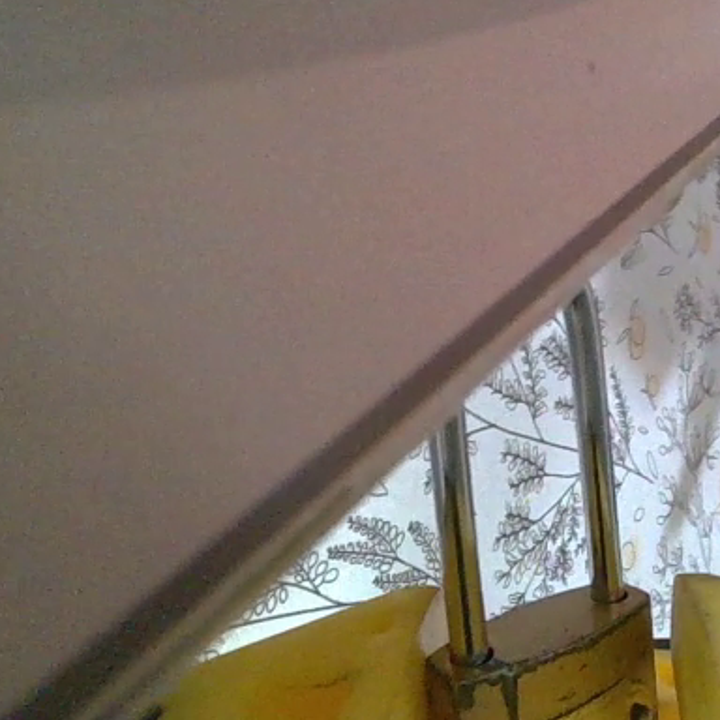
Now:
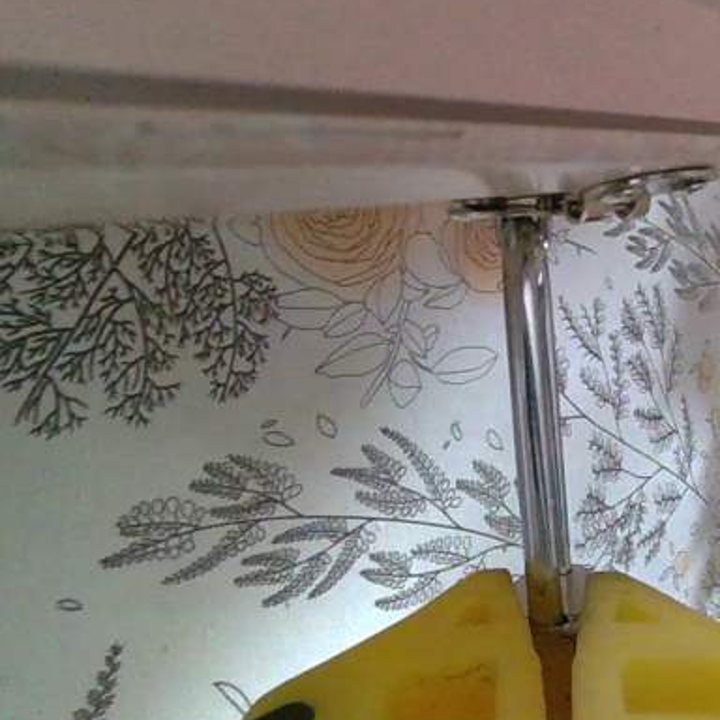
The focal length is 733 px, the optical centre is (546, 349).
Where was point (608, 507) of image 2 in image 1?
[534, 521]
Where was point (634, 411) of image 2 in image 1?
[555, 403]
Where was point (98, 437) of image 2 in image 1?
out of view
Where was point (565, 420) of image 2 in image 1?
[468, 437]
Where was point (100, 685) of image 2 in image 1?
out of view
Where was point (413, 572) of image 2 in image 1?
hidden
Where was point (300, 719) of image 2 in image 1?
on the gripper
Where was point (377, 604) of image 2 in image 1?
out of view
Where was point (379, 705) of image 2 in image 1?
on the gripper
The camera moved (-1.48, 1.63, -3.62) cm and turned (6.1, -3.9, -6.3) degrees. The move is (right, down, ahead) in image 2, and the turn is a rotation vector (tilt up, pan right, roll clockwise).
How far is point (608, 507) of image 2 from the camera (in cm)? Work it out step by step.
In image 1: (534, 521)
Lens distortion: small
With the camera's turn undone = (534, 521) rotated by (-6.1, 3.9, 6.3) degrees = (560, 606)
Disparity in y = 606 − 507 = 99 px
Pixels from centre = 606 − 349 = 257 px
Depth = (focal length × move down − pixels from centre × move ahead) / disparity = (733 × 1.63 − 257 × (-3.62)) / 99 = (1194.79 − (-930.34)) / 99 = 2125.13 / 99 = 21.5 cm
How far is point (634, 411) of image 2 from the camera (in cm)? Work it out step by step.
In image 1: (555, 403)
Lens distortion: small
With the camera's turn undone = (555, 403) rotated by (-6.1, 3.9, 6.3) degrees = (595, 486)
Disparity in y = 486 − 411 = 75 px
Pixels from centre = 486 − 349 = 137 px
Depth = (focal length × move down − pixels from centre × move ahead) / disparity = (733 × 1.63 − 137 × (-3.62)) / 75 = (1194.79 − (-495.94)) / 75 = 1690.73 / 75 = 22.5 cm
